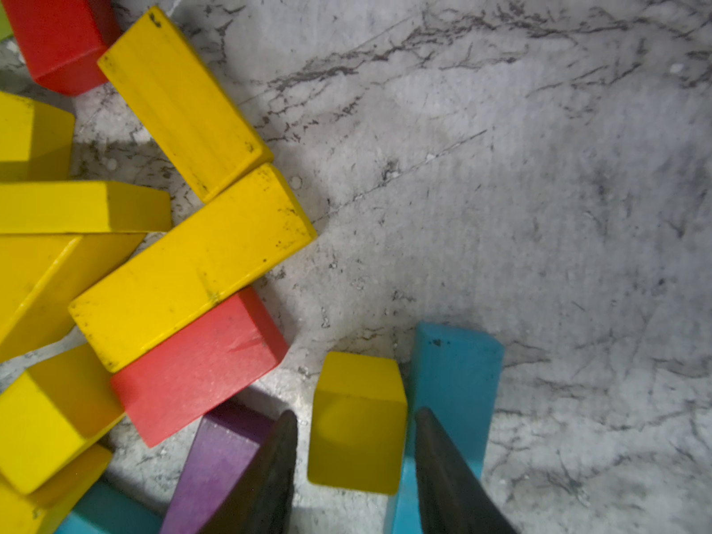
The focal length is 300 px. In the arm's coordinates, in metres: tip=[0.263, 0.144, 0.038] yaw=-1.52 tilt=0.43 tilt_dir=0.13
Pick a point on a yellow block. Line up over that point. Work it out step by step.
Yellow block: at (357, 384)
Going straight down, the gripper lands at: (358, 429)
Gap right in the picture ≈ 0.000 m
Gap up in the picture ≈ 0.012 m
Picture right, in the arm's axes = (cos(yaw), sin(yaw)) = (cos(-1.52), sin(-1.52)) = (0.051, -0.999)
Picture up, in the arm's axes = (-sin(yaw), cos(yaw)) = (0.999, 0.051)
Move = gap right × picture right + gap up × picture up = 0.000 × (0.051, -0.999) + 0.012 × (0.999, 0.051) = (0.012, 0.001) m
Target = tip + move = (0.263, 0.144) + (0.012, 0.001) = (0.275, 0.145) m
Distance to move = √(0.012² + 0.001²) = 0.012 m
Already lined up (within 0.02 m)? 0.012 < 0.02, so yes
